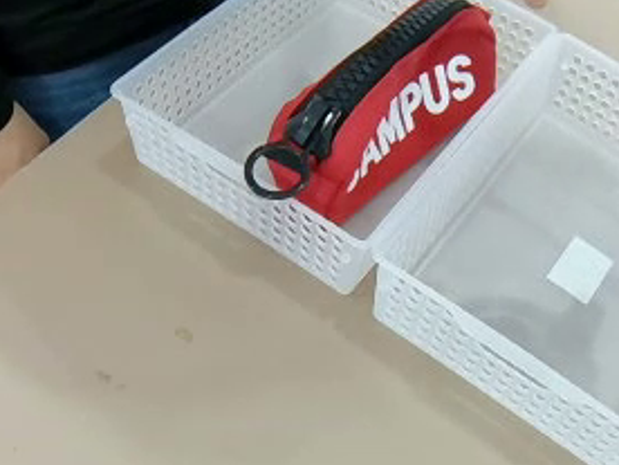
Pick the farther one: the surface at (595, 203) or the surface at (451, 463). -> That's the surface at (595, 203).
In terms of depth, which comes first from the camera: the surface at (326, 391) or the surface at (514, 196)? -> Looks like the surface at (326, 391).
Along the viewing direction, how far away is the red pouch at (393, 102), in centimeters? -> Looks like 54.7 cm.
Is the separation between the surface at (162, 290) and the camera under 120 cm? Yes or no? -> Yes
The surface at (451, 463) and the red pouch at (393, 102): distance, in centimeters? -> Looks like 24.1 cm.
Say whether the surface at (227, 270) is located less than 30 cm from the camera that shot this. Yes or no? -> No
